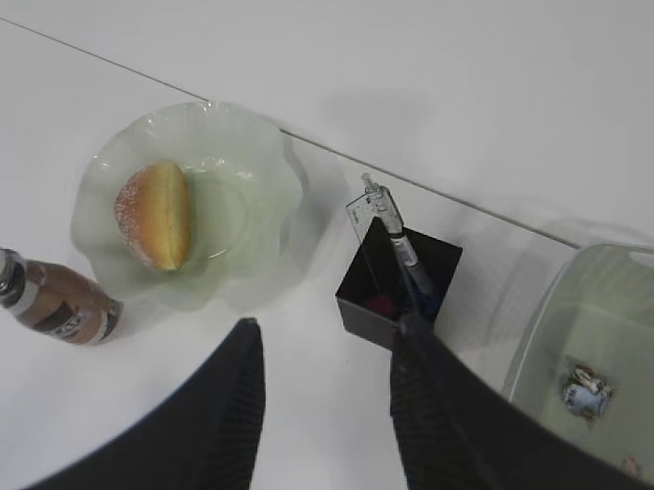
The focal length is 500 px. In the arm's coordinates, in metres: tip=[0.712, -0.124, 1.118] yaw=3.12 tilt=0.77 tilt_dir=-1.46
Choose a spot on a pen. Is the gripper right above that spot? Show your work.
Pen: at (393, 227)
Going straight down, the gripper lands at: (364, 382)
Offset right in the picture ≈ 0.028 m
Offset up in the picture ≈ 0.106 m
Picture right, in the arm's axes = (cos(yaw), sin(yaw)) = (cos(3.12), sin(3.12)) = (-1.000, 0.022)
Picture up, in the arm's axes = (-sin(yaw), cos(yaw)) = (-0.022, -1.000)
Move = offset right × picture right + offset up × picture up = 0.028 × (-1.000, 0.022) + 0.106 × (-0.022, -1.000) = (-0.030, -0.105) m
New position = tip + move = (0.712, -0.124) + (-0.030, -0.105) = (0.682, -0.229) m
Length of the move = √((-0.030)² + (-0.105)²) = 0.109 m
Lined up (within 0.02 m)? 0.109 ≥ 0.02, so no
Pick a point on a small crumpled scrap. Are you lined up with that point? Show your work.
Small crumpled scrap: at (584, 389)
Going straight down, the gripper lands at: (364, 382)
Offset right in the picture ≈ 0.174 m
Offset up in the picture ≈ -0.007 m
Picture right, in the arm's axes = (cos(yaw), sin(yaw)) = (cos(3.12), sin(3.12)) = (-1.000, 0.022)
Picture up, in the arm's axes = (-sin(yaw), cos(yaw)) = (-0.022, -1.000)
Move = offset right × picture right + offset up × picture up = 0.174 × (-1.000, 0.022) + (-0.007) × (-0.022, -1.000) = (-0.174, 0.011) m
New position = tip + move = (0.712, -0.124) + (-0.174, 0.011) = (0.538, -0.113) m
Length of the move = √((-0.174)² + 0.011²) = 0.174 m
Lined up (within 0.02 m)? 0.174 ≥ 0.02, so no
